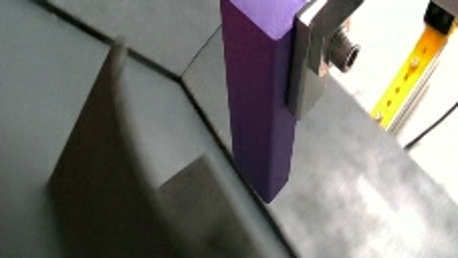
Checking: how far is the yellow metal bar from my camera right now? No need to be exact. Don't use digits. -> Forty-seven centimetres
